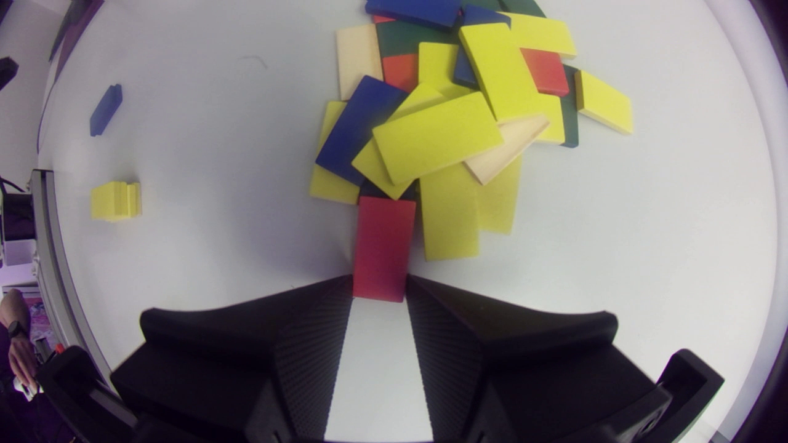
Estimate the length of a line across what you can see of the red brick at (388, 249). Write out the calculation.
Real size: about 2.4 cm
Endpoints: (354, 246), (409, 251)
Apparent size = sqrt((409 - 354)^2 + (251 - 246)^2) = 55 px
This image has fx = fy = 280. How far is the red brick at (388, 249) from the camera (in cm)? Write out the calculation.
Distance from the camera = focal length * real size / apparent size = 280 * 2.4 / 55 = 12.2 cm
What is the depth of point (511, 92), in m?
0.090
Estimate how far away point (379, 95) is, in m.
0.104
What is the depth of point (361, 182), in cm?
10.8
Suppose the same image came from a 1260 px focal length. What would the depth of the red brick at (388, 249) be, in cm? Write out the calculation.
Distance from the camera = focal length * real size / apparent size = 1260 * 2.4 / 55 = 55.0 cm
